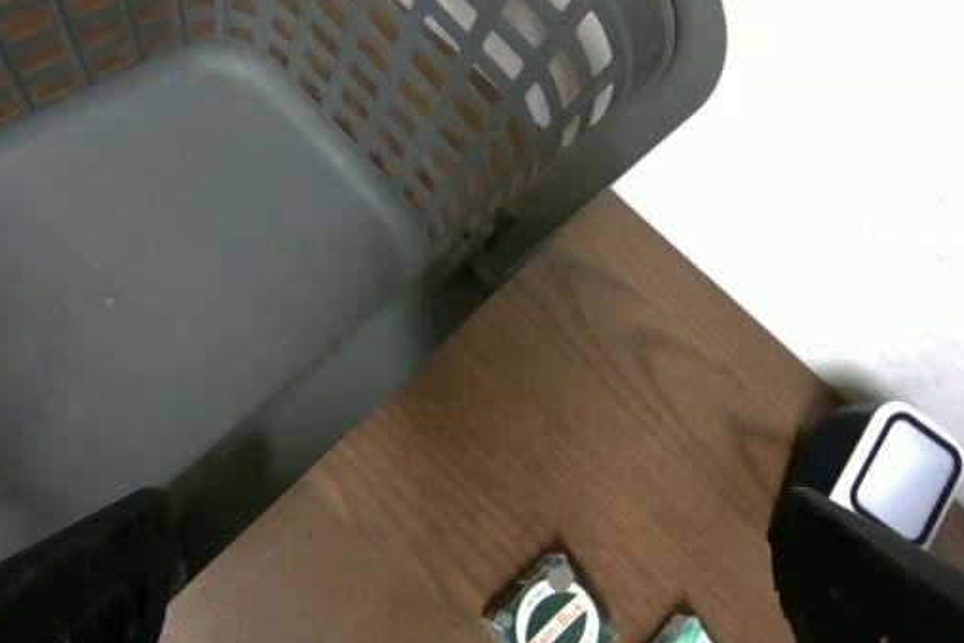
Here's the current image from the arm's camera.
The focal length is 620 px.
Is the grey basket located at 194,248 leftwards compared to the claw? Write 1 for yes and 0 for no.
1
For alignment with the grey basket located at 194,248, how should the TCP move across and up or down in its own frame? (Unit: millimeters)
left by 165 millimeters, down by 59 millimeters
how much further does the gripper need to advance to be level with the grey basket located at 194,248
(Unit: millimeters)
278 millimeters
